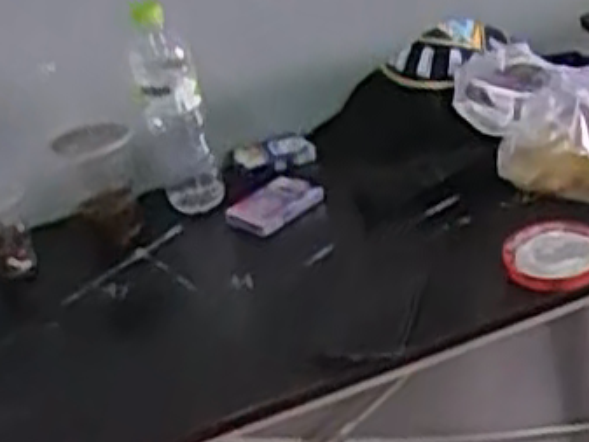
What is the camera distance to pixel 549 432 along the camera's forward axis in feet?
6.432

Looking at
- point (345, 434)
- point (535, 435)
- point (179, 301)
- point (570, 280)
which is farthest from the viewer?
point (535, 435)

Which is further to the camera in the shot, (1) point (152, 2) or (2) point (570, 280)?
(1) point (152, 2)

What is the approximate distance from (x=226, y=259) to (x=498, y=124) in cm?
34.3

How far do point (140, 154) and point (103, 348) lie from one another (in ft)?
0.776

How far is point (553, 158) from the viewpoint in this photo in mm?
1196

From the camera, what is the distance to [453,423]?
2014 millimetres

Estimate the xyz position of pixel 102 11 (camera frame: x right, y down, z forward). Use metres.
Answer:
(-0.209, -0.230, 1.315)

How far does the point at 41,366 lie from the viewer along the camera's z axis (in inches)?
50.66

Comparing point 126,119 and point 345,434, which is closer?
point 126,119

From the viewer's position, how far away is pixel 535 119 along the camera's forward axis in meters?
1.235

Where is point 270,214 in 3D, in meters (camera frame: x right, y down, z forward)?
(-0.027, -0.008, 1.326)

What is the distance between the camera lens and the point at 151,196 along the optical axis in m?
1.370

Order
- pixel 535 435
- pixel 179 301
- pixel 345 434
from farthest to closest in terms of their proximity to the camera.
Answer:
pixel 535 435
pixel 345 434
pixel 179 301

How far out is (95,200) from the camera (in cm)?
133.9

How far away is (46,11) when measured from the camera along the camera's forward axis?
133.8cm

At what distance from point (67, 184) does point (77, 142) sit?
0.049 meters

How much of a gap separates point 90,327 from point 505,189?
0.492 meters

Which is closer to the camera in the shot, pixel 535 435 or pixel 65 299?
pixel 65 299

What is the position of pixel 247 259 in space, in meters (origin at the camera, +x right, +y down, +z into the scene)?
(-0.053, 0.044, 1.327)

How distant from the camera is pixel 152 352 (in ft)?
4.143

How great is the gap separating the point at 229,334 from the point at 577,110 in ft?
1.434

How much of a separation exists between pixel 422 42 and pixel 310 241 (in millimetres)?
313
